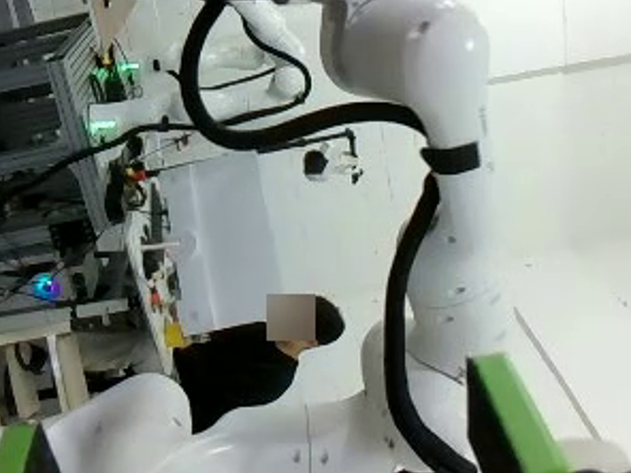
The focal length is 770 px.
(1) Let me know the depth of the spot at 199,216. In m, please.
Solution: 2.58
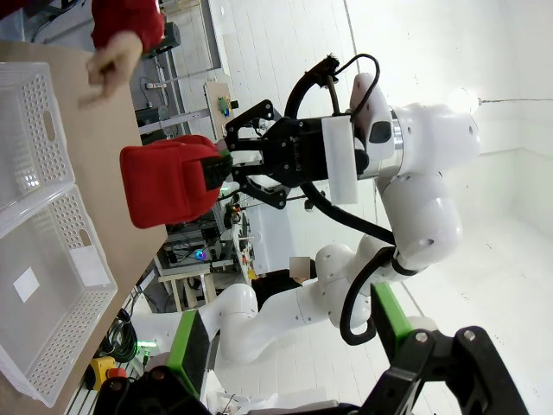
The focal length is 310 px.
(2) Let me know the depth of the spot at 469,210. In m, please.
Solution: 4.39
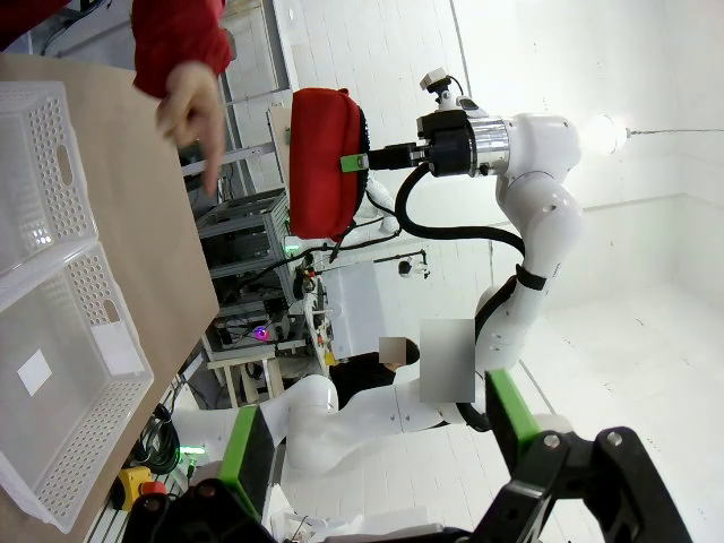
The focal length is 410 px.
(3) Let me know the depth of the spot at 572,303. In m, please.
Solution: 4.56
